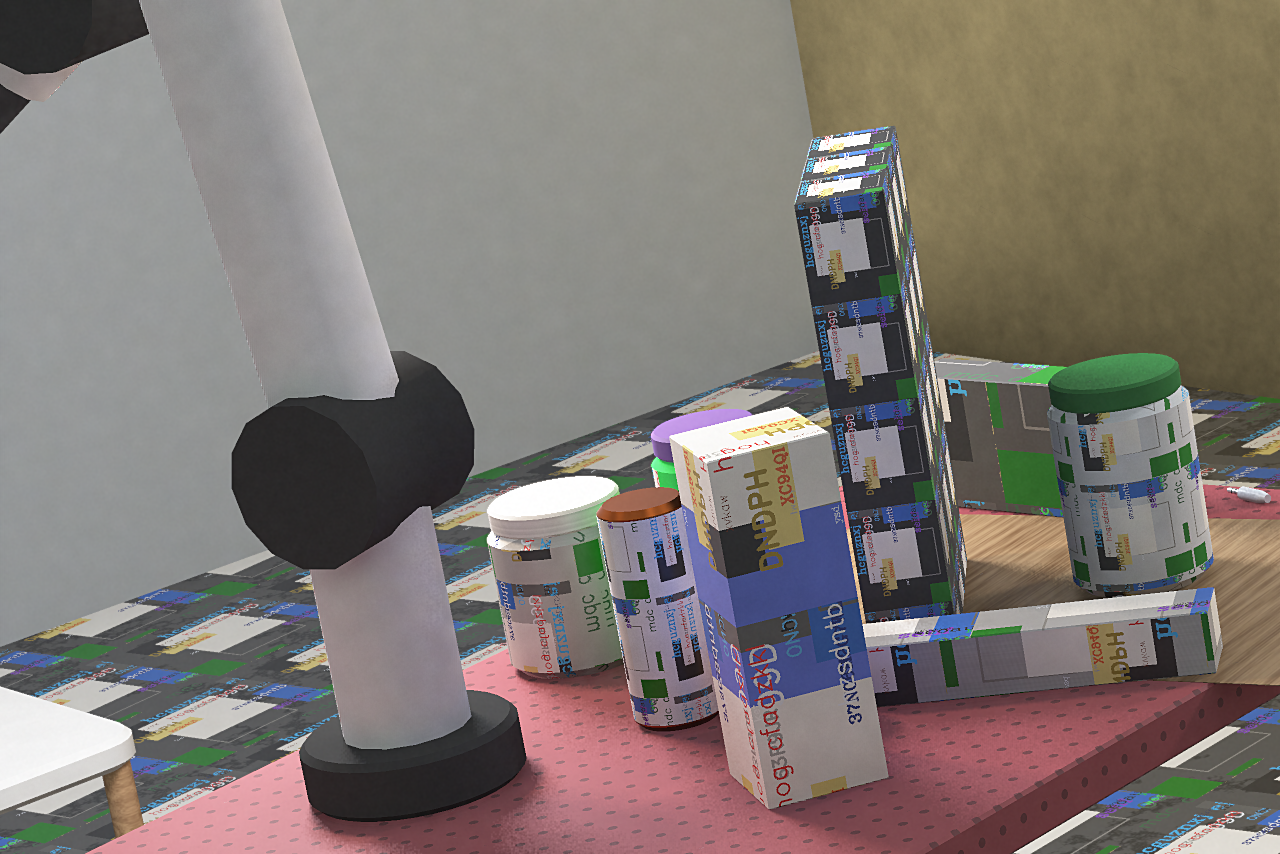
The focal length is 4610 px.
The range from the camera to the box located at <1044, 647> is 8.6 ft.
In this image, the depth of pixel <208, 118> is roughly 8.3 ft.
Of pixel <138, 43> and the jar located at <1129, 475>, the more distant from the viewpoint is pixel <138, 43>.
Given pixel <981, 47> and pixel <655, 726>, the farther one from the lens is pixel <981, 47>.
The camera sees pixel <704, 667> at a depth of 8.7 ft.
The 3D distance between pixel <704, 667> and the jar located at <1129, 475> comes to 0.9 ft.
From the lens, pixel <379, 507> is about 8.4 ft away.
